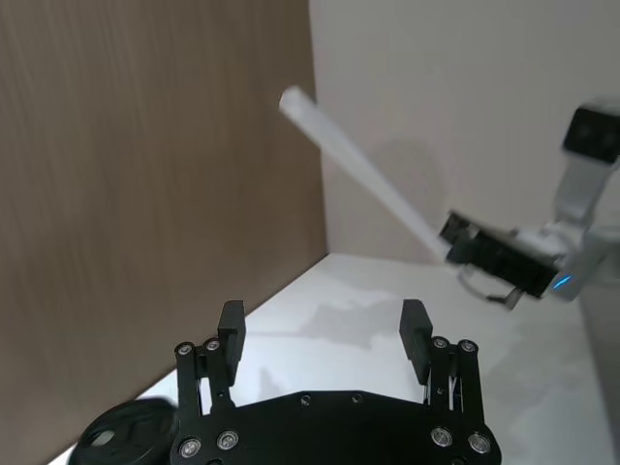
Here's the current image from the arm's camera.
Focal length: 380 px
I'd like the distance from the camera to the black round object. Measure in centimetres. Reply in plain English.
27.7 centimeters, roughly.
